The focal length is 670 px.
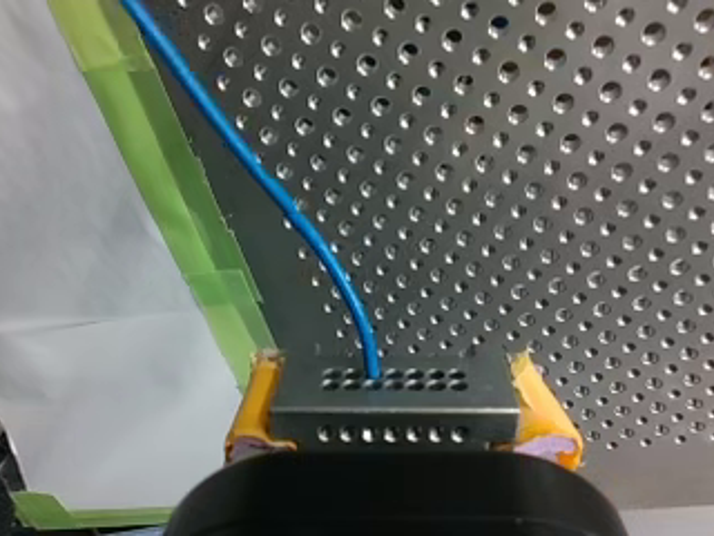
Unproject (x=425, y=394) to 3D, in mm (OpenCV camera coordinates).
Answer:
(11, 21, 111)

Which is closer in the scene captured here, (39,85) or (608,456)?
(39,85)

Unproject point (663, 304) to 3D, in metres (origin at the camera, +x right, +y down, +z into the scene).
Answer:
(0.162, 0.019, 0.351)

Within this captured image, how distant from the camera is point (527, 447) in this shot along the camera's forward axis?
11.1cm

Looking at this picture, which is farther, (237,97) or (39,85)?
(39,85)

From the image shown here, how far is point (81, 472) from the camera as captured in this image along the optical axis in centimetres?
57.0

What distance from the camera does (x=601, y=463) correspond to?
0.430 m

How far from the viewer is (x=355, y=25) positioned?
0.300 metres

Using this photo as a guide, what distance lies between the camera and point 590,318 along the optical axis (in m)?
0.365

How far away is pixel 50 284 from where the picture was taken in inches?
17.76

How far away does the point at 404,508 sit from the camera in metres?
0.078

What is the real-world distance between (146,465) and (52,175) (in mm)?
259

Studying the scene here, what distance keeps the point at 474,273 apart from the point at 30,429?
16.32 inches

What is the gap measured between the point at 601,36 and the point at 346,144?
0.124 metres

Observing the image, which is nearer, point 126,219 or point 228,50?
point 228,50

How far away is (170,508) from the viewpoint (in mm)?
574

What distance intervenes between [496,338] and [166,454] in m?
0.288
